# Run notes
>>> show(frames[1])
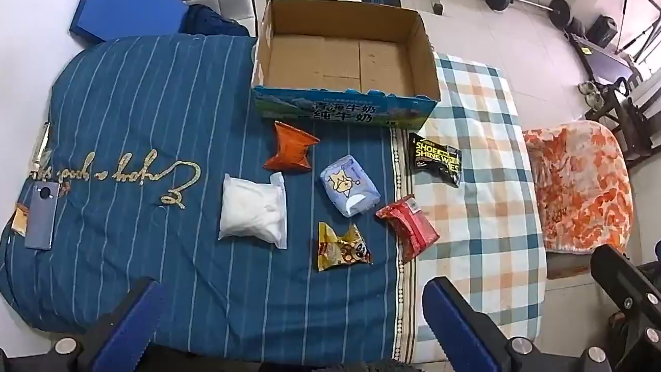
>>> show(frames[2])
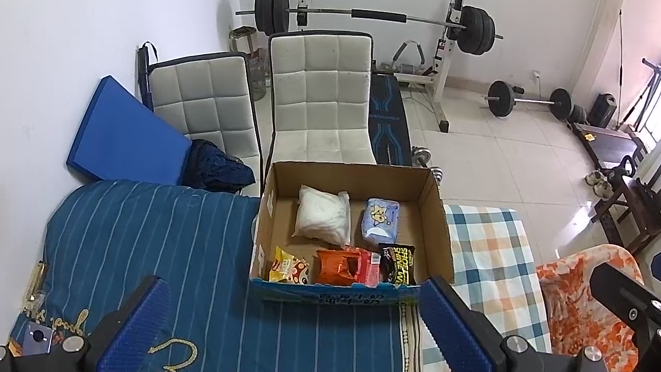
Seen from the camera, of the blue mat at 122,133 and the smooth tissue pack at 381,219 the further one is the blue mat.
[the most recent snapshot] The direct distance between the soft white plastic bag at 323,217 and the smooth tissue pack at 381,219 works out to 11.8cm.
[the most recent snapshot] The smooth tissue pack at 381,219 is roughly 7.6cm across.
